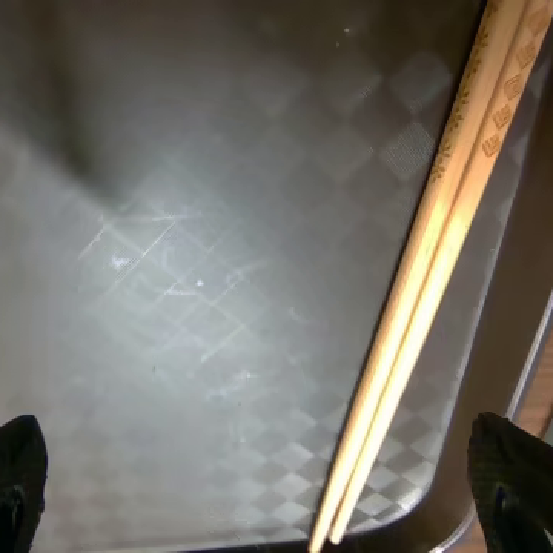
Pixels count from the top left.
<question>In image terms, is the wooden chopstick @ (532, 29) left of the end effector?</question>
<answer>no</answer>
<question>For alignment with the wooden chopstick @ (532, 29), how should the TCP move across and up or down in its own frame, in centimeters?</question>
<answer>right by 6.6 centimeters; up by 7.5 centimeters</answer>
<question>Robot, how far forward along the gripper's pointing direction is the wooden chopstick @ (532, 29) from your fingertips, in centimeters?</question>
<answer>5.7 centimeters</answer>
